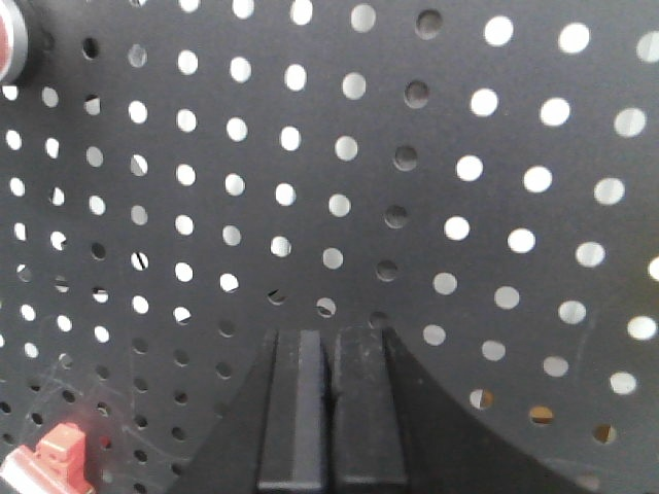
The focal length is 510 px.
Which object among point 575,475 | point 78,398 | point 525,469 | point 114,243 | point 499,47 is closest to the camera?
point 525,469

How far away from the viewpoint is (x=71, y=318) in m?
0.19

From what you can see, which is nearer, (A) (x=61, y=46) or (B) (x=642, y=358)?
(B) (x=642, y=358)

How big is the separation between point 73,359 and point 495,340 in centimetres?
15.1

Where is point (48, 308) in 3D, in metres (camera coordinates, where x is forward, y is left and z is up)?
(0.188, 0.102, -0.028)

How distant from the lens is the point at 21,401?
20.5 centimetres

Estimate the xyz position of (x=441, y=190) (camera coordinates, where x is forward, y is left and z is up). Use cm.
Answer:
(13.9, -3.1, 1.1)

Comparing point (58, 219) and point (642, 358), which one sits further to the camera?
point (58, 219)

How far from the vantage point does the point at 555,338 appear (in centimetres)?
14.0

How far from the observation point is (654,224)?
0.416 feet

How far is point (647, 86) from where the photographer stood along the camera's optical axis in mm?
120

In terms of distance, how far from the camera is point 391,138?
0.455 ft

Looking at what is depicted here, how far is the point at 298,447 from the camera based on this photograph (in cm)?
7.5

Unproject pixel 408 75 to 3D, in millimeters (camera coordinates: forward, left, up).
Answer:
(133, -21, 41)

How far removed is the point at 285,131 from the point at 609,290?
9.7 cm

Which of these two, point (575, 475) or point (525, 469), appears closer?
point (525, 469)

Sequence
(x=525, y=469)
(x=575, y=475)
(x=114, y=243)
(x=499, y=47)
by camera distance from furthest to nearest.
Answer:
(x=114, y=243) > (x=575, y=475) > (x=499, y=47) > (x=525, y=469)

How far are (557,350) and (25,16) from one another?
18.1 cm

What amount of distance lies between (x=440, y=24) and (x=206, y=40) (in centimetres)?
6.5

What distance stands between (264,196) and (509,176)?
0.07 meters

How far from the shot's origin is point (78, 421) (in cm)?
19.9

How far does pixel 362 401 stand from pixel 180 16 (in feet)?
0.39

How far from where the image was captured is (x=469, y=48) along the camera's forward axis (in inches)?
5.03
